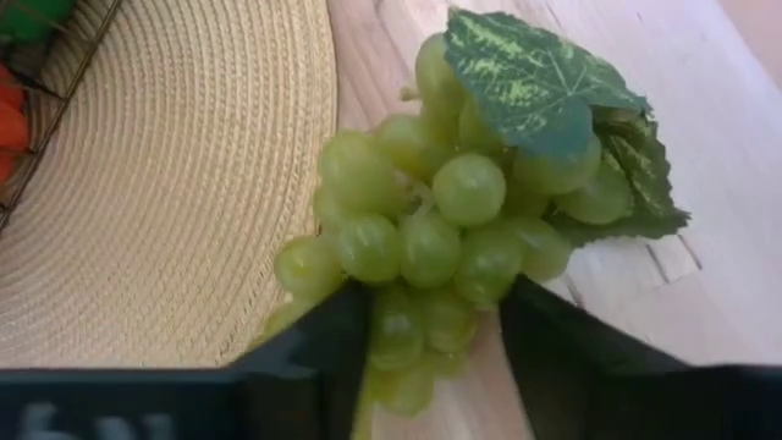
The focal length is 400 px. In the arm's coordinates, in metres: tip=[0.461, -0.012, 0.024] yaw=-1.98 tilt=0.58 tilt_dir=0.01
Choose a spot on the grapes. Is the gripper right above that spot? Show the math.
Grapes: pixel (452, 232)
Going straight down, the gripper lands at: (433, 290)
Gap right in the picture: about 0.007 m
Gap up in the picture: about 0.014 m
Picture right, in the arm's axes = (cos(yaw), sin(yaw)) = (cos(-1.98), sin(-1.98)) = (-0.398, -0.917)
Picture up, in the arm's axes = (-sin(yaw), cos(yaw)) = (0.917, -0.398)
Move = gap right * picture right + gap up * picture up = 0.007 * (-0.398, -0.917) + 0.014 * (0.917, -0.398) = (0.010, -0.012) m
Goal = tip + move = (0.461, -0.012) + (0.010, -0.012) = (0.471, -0.024) m
Distance to move = sqrt(0.010^2 + (-0.012)^2) = 0.016 m
Lined up (within 0.02 m)? 0.016 < 0.02, so yes
